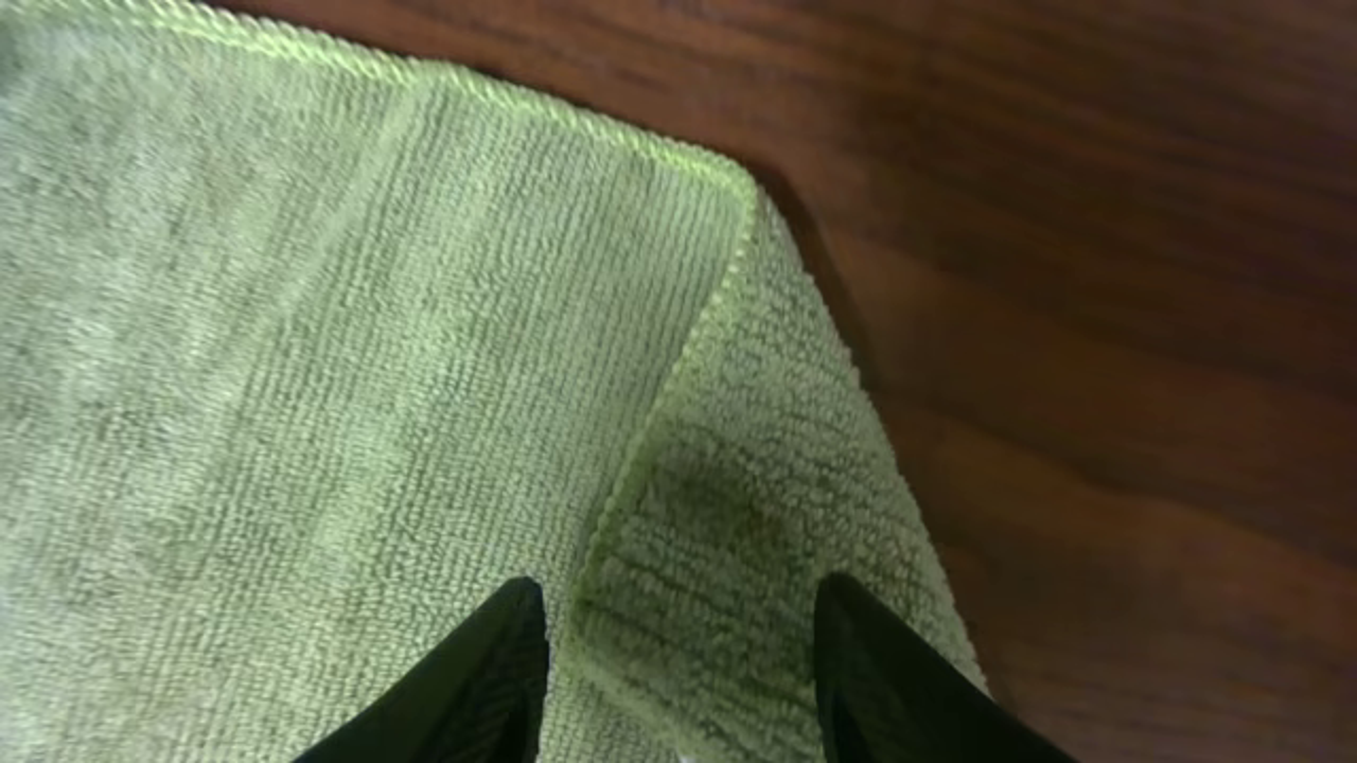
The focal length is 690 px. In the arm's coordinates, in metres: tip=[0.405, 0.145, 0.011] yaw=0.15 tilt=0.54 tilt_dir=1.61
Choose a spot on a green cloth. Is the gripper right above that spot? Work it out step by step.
Green cloth: at (427, 359)
Going straight down, the gripper lands at: (667, 617)
Offset right in the picture: about -0.040 m
Offset up in the picture: about 0.040 m
Picture right, in the arm's axes = (cos(yaw), sin(yaw)) = (cos(0.15), sin(0.15)) = (0.989, 0.149)
Picture up, in the arm's axes = (-sin(yaw), cos(yaw)) = (-0.149, 0.989)
Move = offset right * picture right + offset up * picture up = -0.040 * (0.989, 0.149) + 0.040 * (-0.149, 0.989) = (-0.046, 0.034) m
New position = tip + move = (0.405, 0.145) + (-0.046, 0.034) = (0.359, 0.179) m
Distance to move = sqrt((-0.046)^2 + 0.034^2) = 0.057 m
Lined up (within 0.02 m)? 0.057 >= 0.02, so no
